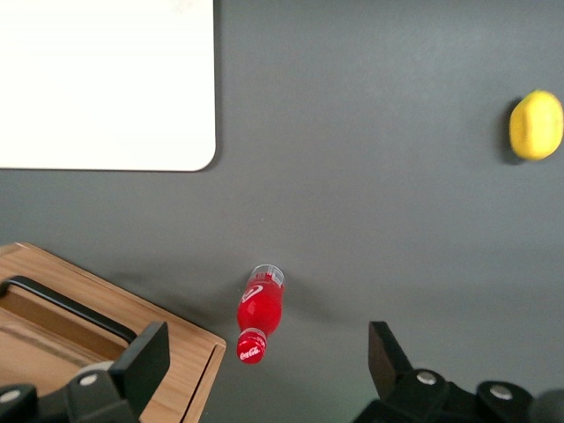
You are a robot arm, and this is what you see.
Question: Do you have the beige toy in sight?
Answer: No

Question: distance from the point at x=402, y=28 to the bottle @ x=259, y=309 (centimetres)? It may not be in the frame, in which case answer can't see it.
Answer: 40.3 cm

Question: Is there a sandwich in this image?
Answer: No

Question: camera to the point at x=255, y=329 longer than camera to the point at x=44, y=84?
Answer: No

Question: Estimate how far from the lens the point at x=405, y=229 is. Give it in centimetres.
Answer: 48.9 cm

